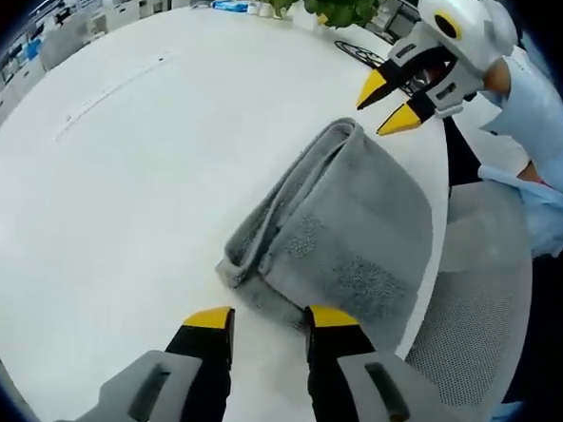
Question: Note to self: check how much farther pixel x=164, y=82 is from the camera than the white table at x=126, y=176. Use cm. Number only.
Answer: 6.5

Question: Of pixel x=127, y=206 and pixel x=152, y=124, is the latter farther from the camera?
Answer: Yes.

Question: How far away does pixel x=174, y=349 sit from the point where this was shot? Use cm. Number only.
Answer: 6.0

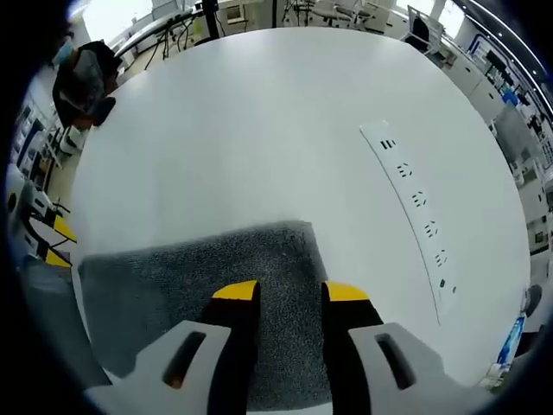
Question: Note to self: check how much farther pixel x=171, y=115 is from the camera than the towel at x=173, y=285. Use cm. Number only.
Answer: 8.8

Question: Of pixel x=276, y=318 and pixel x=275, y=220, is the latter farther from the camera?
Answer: Yes.

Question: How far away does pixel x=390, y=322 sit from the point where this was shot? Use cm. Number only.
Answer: 13.7

